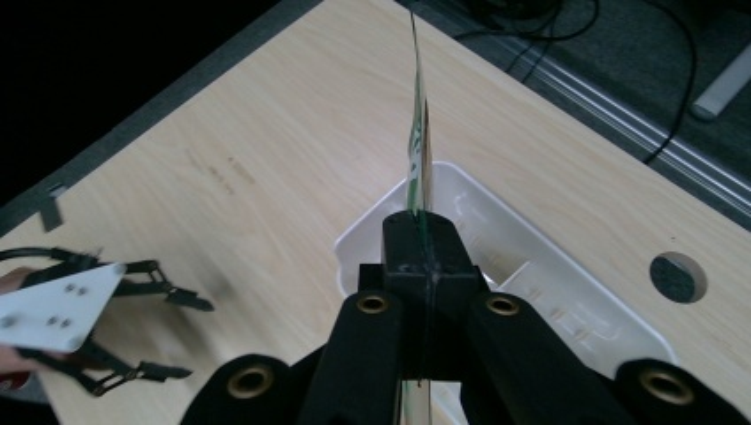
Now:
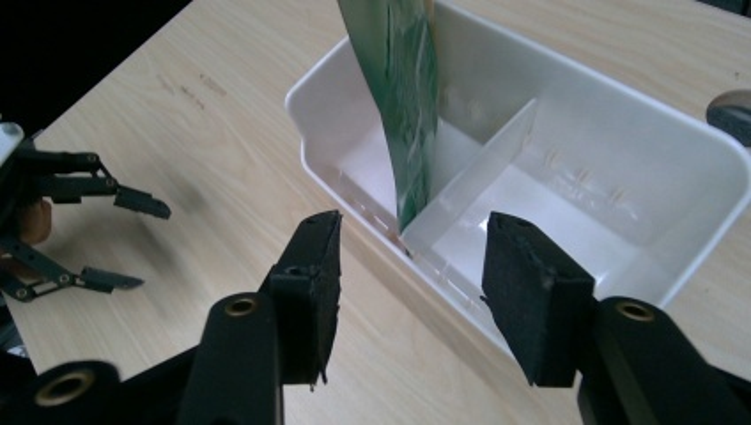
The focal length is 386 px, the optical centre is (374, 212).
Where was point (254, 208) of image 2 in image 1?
[282, 301]
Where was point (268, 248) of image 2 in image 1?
[296, 342]
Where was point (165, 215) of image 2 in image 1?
[208, 309]
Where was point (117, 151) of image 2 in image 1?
[146, 224]
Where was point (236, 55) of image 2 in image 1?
[264, 144]
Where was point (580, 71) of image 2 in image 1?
[567, 263]
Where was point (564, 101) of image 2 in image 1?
[552, 271]
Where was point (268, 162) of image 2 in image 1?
[295, 258]
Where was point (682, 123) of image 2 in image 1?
[634, 320]
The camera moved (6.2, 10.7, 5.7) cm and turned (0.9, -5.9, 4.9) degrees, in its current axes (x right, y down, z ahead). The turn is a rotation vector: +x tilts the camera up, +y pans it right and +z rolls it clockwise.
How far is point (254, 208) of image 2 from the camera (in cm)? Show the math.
In image 1: (282, 301)
Lens distortion: small
Corrected for the turn = (282, 301) rotated by (-0.9, 5.9, -4.9) degrees = (331, 312)
Shift in y = 312 − 208 = 104 px
Pixels from centre = 312 − 212 = 100 px
Depth = (focal length × move down − pixels from centre × move ahead) ÷ shift = (386 × 10.7 − 100 × 5.7) ÷ 104 = (4130.2 − 570) ÷ 104 = 3560.2 ÷ 104 = 34.2 cm
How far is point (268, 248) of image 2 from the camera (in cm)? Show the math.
In image 1: (296, 342)
Lens distortion: small
Corrected for the turn = (296, 342) rotated by (-0.9, 5.9, -4.9) degrees = (348, 351)
Shift in y = 351 − 248 = 103 px
Pixels from centre = 351 − 212 = 139 px
Depth = (focal length × move down − pixels from centre × move ahead) ÷ shift = (386 × 10.7 − 139 × 5.7) ÷ 103 = (4130.2 − 792.3) ÷ 103 = 3337.9 ÷ 103 = 32.4 cm
